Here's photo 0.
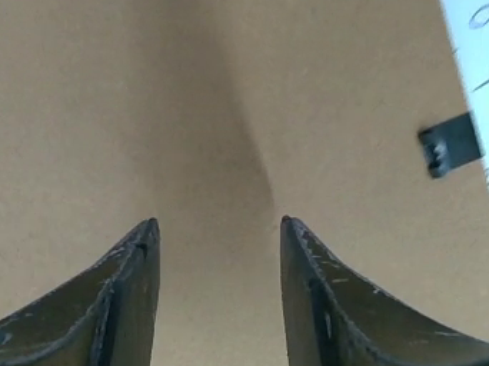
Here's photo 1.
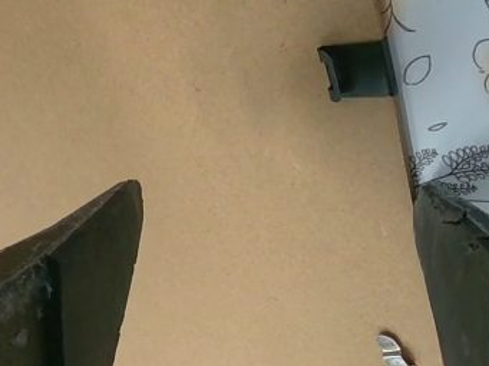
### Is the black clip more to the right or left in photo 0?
right

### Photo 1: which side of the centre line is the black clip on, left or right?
right

